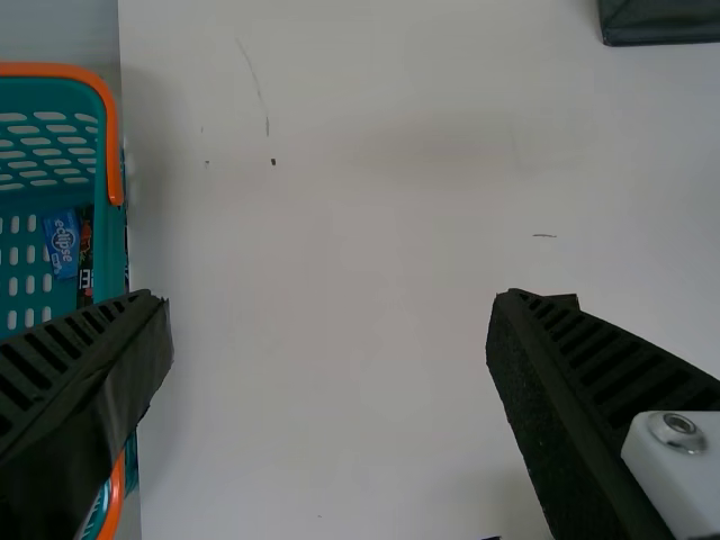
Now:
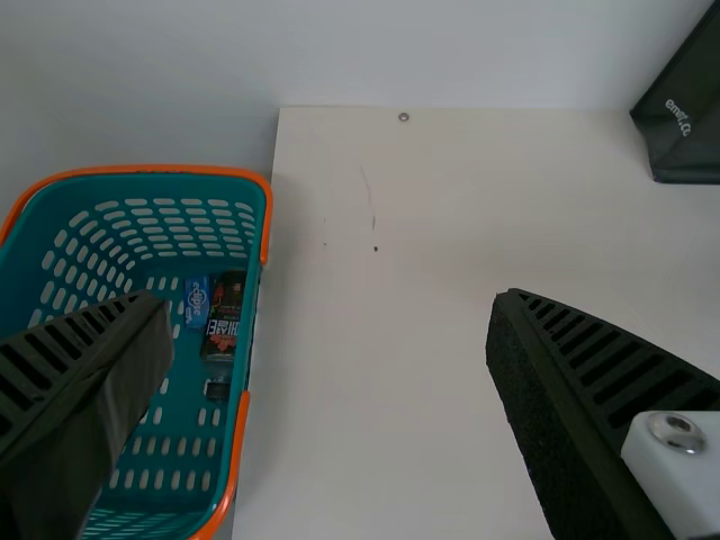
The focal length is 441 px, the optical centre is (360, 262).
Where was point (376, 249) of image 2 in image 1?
[274, 162]
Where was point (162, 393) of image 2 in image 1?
hidden
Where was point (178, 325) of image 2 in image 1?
[48, 275]
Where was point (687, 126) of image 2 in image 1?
out of view
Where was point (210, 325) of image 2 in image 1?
[83, 276]
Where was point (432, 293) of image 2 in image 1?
[349, 211]
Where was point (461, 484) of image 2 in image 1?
[397, 428]
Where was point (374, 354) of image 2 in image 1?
[284, 297]
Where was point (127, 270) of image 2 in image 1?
out of view
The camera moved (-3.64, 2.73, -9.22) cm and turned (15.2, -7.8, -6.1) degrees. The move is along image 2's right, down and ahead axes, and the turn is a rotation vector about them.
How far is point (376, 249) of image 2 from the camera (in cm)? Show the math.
Same point in image 1: (274, 162)
Lens distortion: small
Corrected for the turn = (274, 162) rotated by (-15.2, 7.8, 6.1) degrees = (341, 276)
Disparity in x = 341 - 376 = -35 px
Pixels from centre = 341 - 360 = -19 px
Depth = (focal length · move right - pixels from centre · move ahead) / disparity = (441 · (-3.64) - (-19) · (-9.22)) / (-35) = (-1605.24 - 175.18) / (-35) = -1780.42 / (-35) = 50.9 cm
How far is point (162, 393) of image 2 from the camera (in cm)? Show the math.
Same point in image 1: hidden, so can't triangulate
Estimated depth ≈ 56.1 cm
